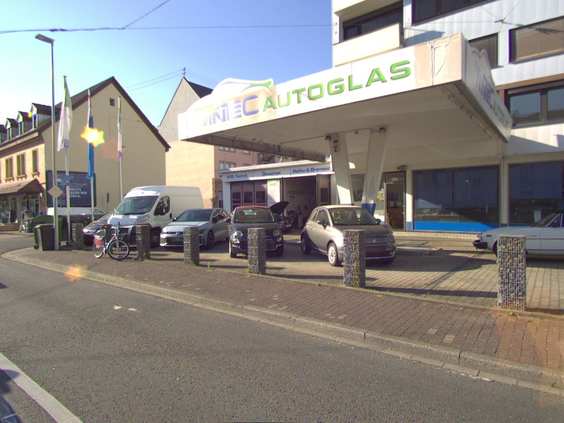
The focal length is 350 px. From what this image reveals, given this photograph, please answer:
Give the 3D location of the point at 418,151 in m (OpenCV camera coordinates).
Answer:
(6.02, -2.60, 15.96)

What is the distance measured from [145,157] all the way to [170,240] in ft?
80.0

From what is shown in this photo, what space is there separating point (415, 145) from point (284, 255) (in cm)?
848

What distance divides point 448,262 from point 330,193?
36.9 feet

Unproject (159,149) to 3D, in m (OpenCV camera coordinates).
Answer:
(-12.35, -6.05, 34.79)

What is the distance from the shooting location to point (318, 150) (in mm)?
16366

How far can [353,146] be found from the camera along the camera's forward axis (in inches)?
609

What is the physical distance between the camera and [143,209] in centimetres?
1486

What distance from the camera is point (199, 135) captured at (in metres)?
10.4

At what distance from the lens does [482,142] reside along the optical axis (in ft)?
47.7

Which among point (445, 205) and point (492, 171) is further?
point (445, 205)

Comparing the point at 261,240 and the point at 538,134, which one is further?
the point at 538,134

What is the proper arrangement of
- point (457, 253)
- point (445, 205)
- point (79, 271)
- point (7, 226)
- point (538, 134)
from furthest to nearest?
point (7, 226)
point (445, 205)
point (538, 134)
point (457, 253)
point (79, 271)

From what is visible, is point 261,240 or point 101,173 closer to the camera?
point 261,240

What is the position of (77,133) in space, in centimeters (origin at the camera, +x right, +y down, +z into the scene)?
(-1705, -628, 2825)

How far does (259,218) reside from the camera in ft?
35.8

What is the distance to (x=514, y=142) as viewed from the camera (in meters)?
13.9

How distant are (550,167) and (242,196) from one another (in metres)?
16.5

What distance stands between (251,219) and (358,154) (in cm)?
884

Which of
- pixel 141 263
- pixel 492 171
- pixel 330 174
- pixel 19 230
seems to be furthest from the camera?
pixel 19 230

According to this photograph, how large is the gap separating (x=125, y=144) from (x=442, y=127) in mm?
28102

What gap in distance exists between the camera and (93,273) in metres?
8.57

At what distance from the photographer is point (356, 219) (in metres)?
9.57
